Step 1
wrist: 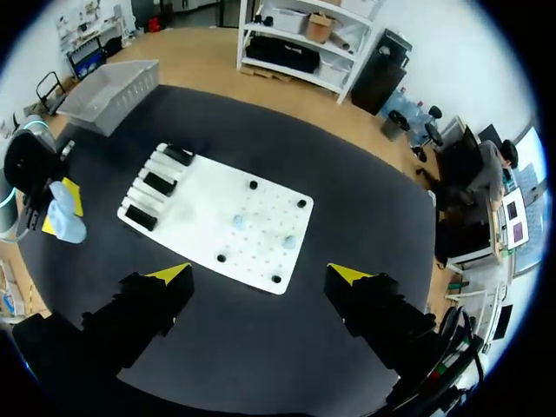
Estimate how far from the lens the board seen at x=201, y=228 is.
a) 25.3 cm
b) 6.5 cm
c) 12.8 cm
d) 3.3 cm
a) 25.3 cm
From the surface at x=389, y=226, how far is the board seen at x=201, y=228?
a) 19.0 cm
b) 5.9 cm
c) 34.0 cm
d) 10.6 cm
c) 34.0 cm
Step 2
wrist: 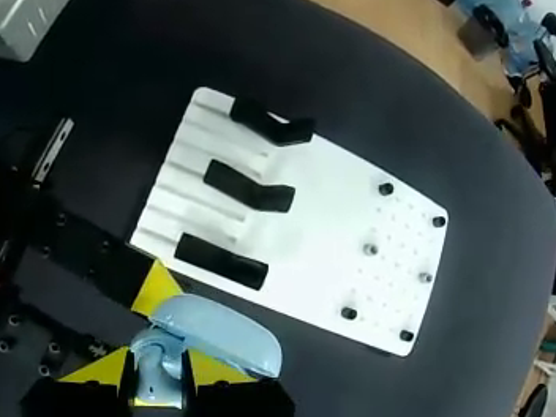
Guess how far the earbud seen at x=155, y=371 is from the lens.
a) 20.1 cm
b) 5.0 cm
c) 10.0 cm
c) 10.0 cm
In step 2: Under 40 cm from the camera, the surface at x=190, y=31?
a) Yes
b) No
a) Yes
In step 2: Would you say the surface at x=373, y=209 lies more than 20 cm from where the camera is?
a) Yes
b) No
a) Yes
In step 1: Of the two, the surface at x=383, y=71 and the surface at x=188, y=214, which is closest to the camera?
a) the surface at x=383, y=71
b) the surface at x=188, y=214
b) the surface at x=188, y=214
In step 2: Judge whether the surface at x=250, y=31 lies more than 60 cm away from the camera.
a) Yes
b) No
b) No
